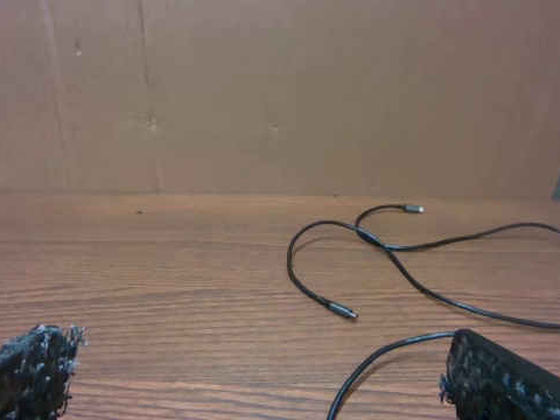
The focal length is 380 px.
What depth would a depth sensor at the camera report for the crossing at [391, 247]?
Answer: 19.2 inches.
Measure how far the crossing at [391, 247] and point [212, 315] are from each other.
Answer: 9.7 inches.
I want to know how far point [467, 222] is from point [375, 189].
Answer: 5.8 inches.
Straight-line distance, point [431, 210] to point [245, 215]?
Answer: 11.3 inches.
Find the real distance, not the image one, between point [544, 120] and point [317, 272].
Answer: 17.5 inches.
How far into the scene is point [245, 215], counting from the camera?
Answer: 22.1 inches.
